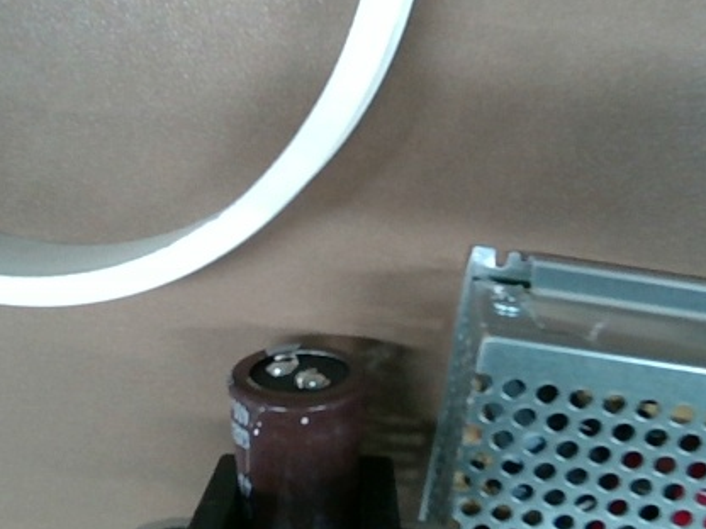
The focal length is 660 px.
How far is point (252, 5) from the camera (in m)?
0.14
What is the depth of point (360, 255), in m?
0.15
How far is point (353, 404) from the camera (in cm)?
12.9
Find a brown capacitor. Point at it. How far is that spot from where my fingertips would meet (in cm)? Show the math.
Where the fingertips would meet: at (303, 516), depth: about 16.4 cm
Brown capacitor: at (296, 397), depth: about 12.6 cm
Ahead = object depth - fingertip depth = 12.6 - 16.4 = -3.8 cm
Right of the fingertips: about 0.1 cm
Down from the fingertips: about -3.8 cm
Distance = sqrt(ahead^2 + right^2 + down^2) = sqrt((-3.8)^2 + 0.1^2 + (-3.8)^2) = 5.4 cm
